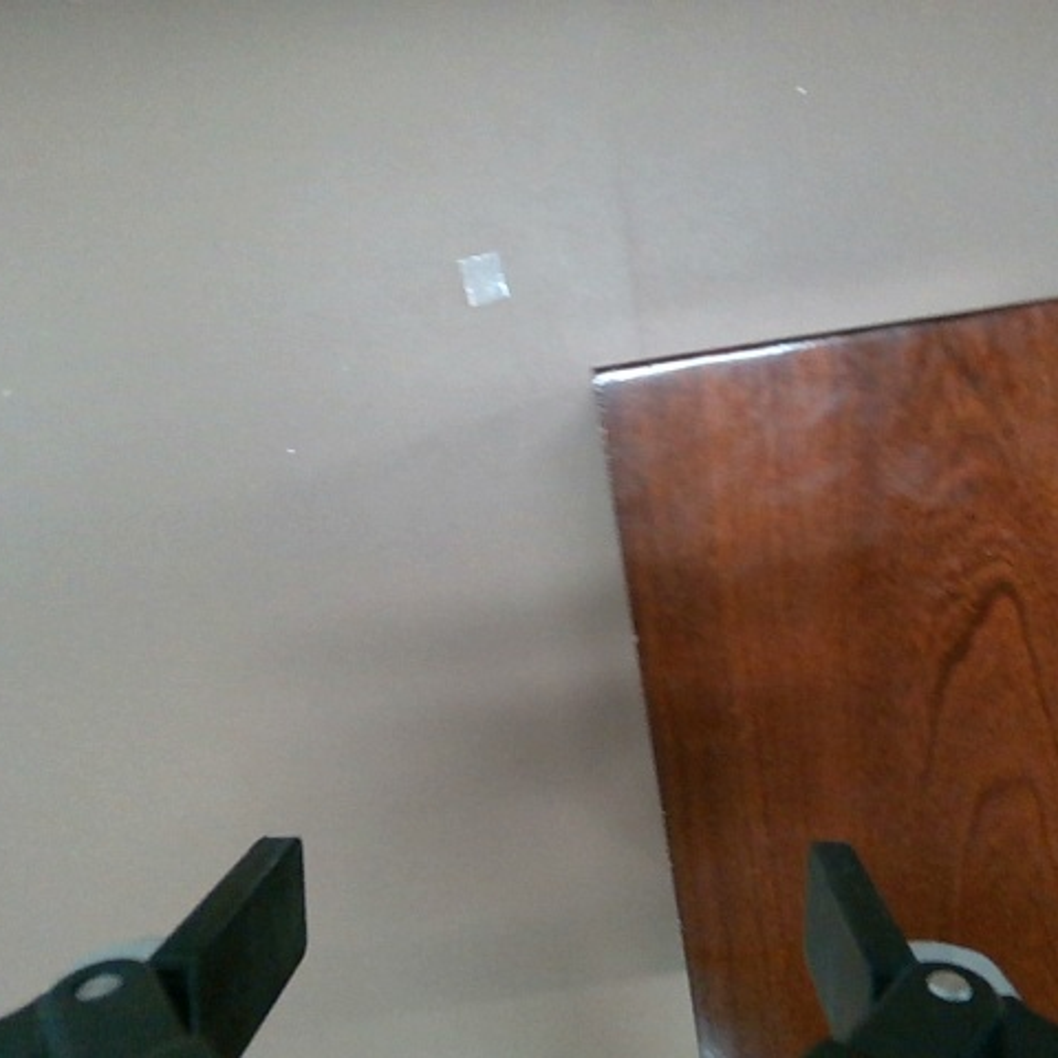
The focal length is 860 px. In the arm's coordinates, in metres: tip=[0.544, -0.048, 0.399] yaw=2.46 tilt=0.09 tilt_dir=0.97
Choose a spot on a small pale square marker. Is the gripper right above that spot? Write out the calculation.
Small pale square marker: pixel (483, 276)
Spot straight below the gripper: (591, 526)
Gap right in the image ~ -0.064 m
Gap up in the image ~ 0.160 m
Image right, in the arm's axes = (cos(yaw), sin(yaw)) = (cos(2.46), sin(2.46)) = (-0.777, 0.630)
Image up, in the arm's axes = (-sin(yaw), cos(yaw)) = (-0.630, -0.777)
Move = gap right * image right + gap up * image up = -0.064 * (-0.777, 0.630) + 0.160 * (-0.630, -0.777) = (-0.051, -0.165) m
Goal = tip + move = (0.544, -0.048) + (-0.051, -0.165) = (0.493, -0.213) m
Distance to move = sqrt((-0.051)**2 + (-0.165)**2) = 0.173 m
Lined up (within 0.02 m)? 0.173 >= 0.02, so no
